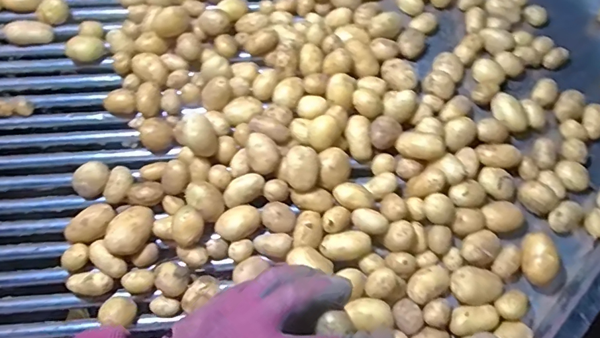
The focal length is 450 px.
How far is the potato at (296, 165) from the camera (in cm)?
55.1
